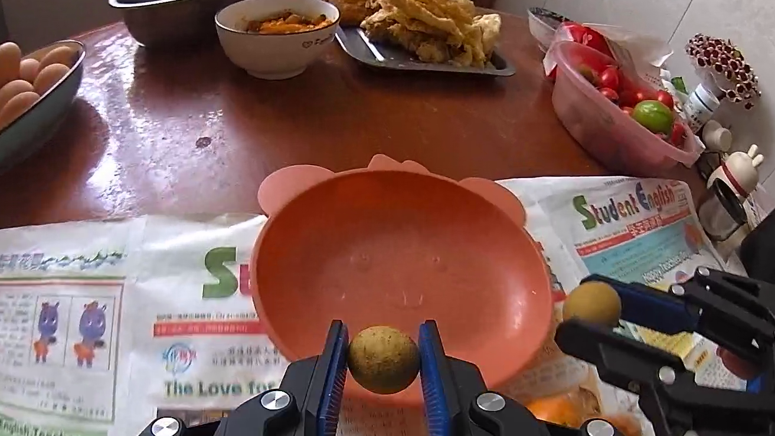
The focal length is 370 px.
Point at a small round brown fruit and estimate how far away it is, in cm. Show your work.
Pixel: (383, 358)
Endpoints: (383, 325), (383, 394)
Size in pixels = 394 - 325 = 69 px
Actual size ≈ 2.2 cm
Depth = focal length × actual size / size in pixels = 370 × 2.2 / 69 = 11.8 cm
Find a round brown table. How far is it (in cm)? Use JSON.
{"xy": [175, 124], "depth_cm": 24.6}
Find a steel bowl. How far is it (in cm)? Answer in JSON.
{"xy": [187, 0], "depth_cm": 24.9}
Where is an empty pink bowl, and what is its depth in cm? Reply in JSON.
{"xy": [405, 277], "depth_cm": 20.2}
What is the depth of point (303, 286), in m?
0.181
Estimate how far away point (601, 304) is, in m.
0.127
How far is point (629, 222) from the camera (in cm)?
27.8
